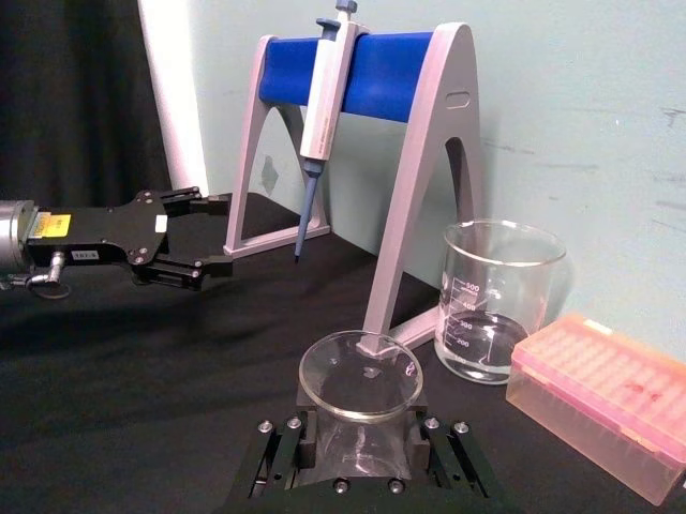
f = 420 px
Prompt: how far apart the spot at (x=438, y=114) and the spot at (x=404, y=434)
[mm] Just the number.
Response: 244

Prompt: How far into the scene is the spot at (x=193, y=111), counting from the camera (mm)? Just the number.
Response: 1013

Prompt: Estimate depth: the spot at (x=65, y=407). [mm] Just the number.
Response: 330

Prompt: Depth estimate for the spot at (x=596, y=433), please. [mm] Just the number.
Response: 280

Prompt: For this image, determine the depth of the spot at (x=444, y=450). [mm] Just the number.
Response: 128

